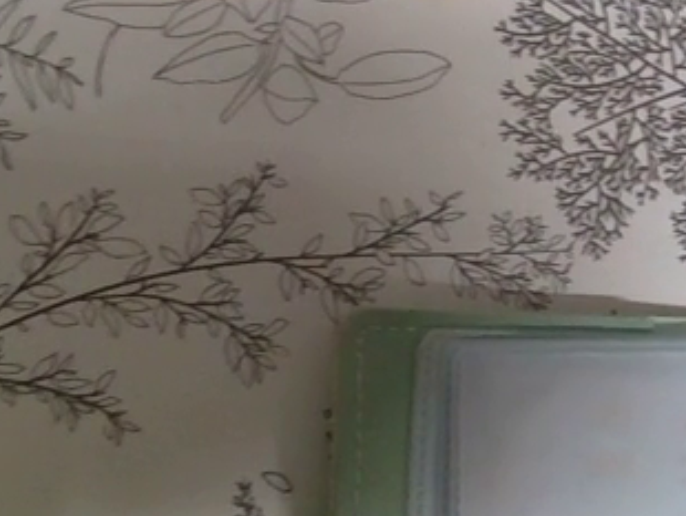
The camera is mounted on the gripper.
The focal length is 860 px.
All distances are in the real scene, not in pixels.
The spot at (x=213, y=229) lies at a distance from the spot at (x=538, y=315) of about 5.6 centimeters.
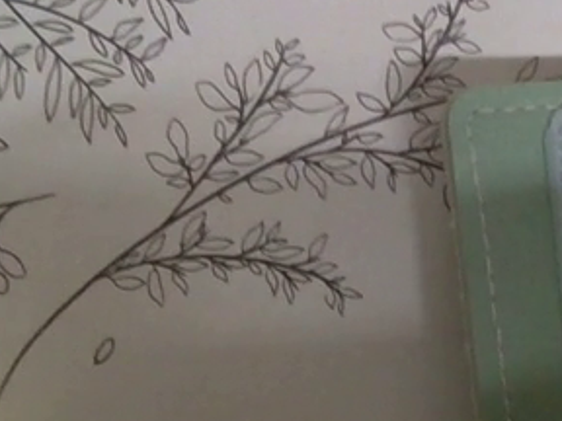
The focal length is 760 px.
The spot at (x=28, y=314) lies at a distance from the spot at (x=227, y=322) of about 2.8 centimeters.
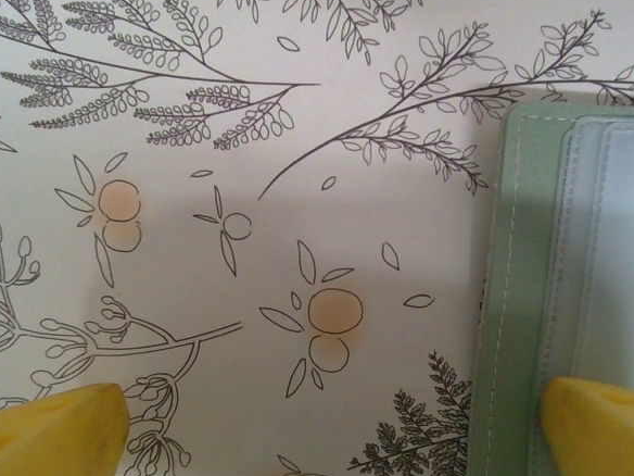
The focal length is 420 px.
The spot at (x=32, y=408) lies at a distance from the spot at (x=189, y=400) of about 3.3 centimeters.
